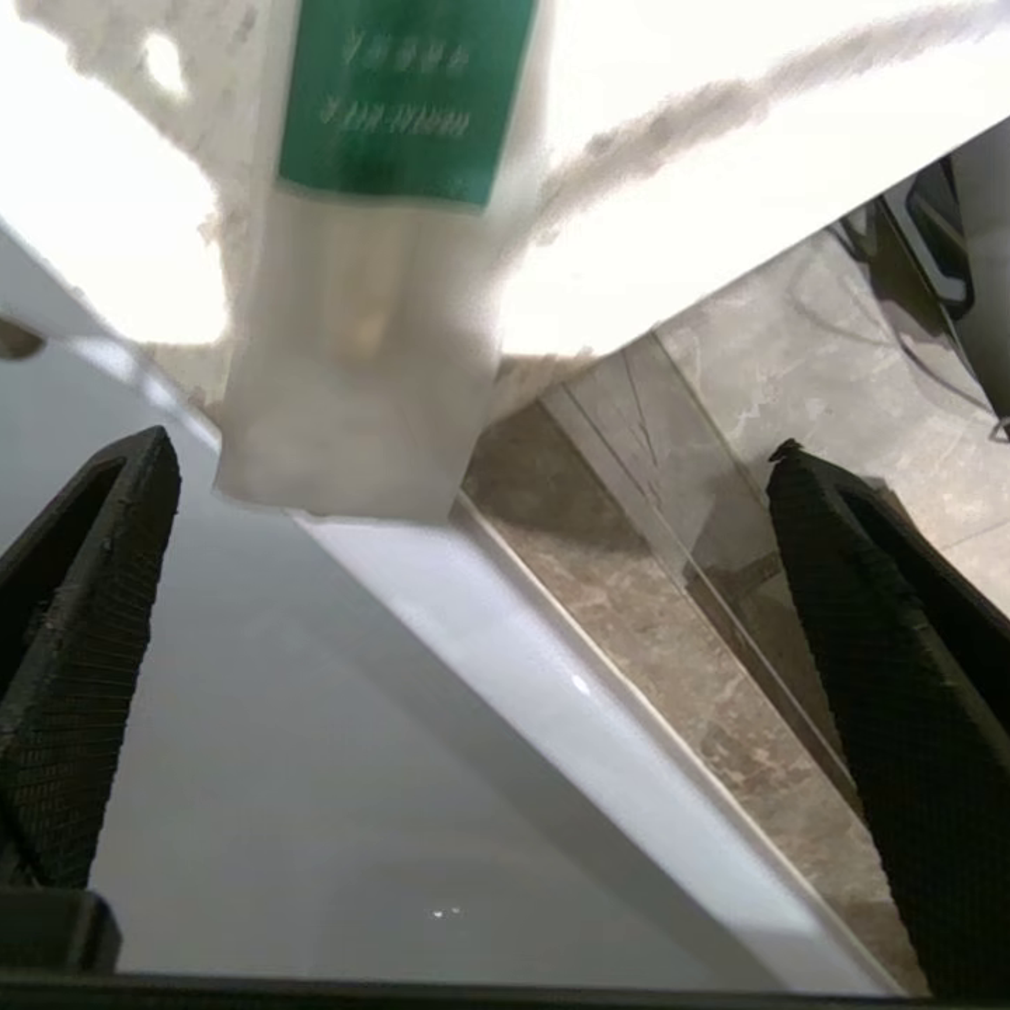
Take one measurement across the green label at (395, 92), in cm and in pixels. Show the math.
Physical span ~ 2.8 cm
Edge pixels: (291, 82), (511, 104)
Span in pixels = sqrt((511 - 291)**2 + (104 - 82)**2) = 221 px
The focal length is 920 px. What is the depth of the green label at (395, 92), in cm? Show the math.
Depth = focal length * physical span / span in pixels = 920 * 2.8 / 221 = 11.7 cm
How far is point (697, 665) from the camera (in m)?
0.537
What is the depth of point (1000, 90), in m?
0.116
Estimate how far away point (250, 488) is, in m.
0.157
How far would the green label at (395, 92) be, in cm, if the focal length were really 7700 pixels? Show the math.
Depth = focal length * physical span / span in pixels = 7700 * 2.8 / 221 = 97.6 cm
